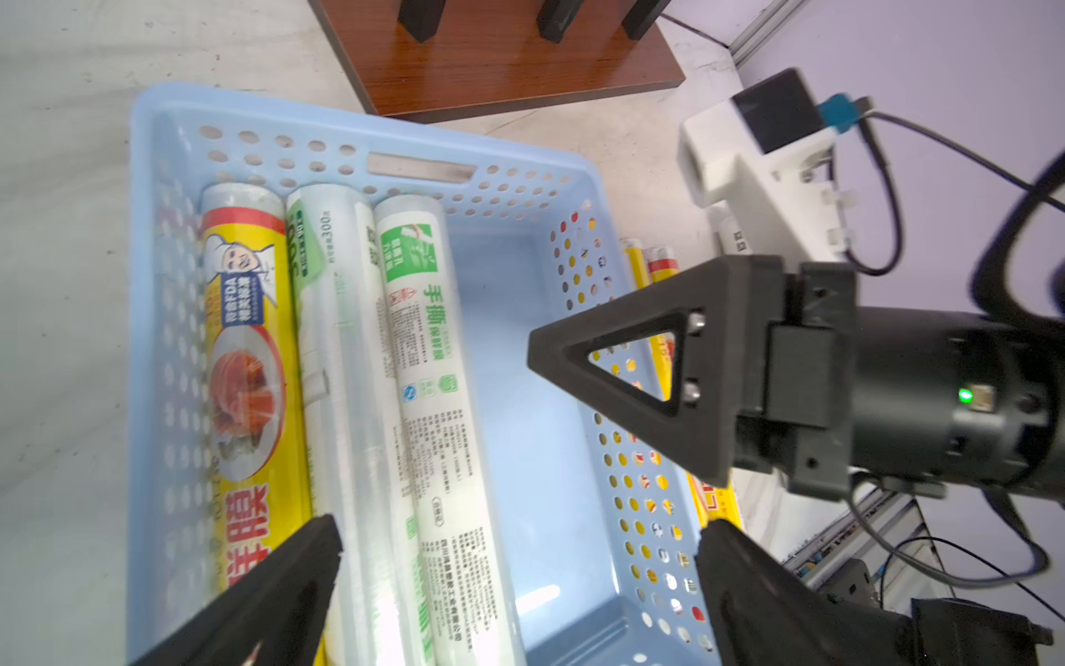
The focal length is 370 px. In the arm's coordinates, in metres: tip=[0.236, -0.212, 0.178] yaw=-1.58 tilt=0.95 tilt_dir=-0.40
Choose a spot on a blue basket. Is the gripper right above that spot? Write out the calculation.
Blue basket: at (601, 558)
Going straight down, the gripper lands at: (414, 515)
Gap right in the image ≈ 0.152 m
Gap up in the image ≈ -0.035 m
Image right, in the arm's axes = (cos(yaw), sin(yaw)) = (cos(-1.58), sin(-1.58)) = (-0.009, -1.000)
Image up, in the arm's axes = (-sin(yaw), cos(yaw)) = (1.000, -0.009)
Move = gap right * image right + gap up * image up = 0.152 * (-0.009, -1.000) + (-0.035) * (1.000, -0.009) = (-0.036, -0.152) m
Target = tip + move = (0.236, -0.212) + (-0.036, -0.152) = (0.200, -0.364) m
Distance to move = sqrt((-0.036)^2 + (-0.152)^2) = 0.156 m
Lined up (within 0.02 m)? 0.156 >= 0.02, so no
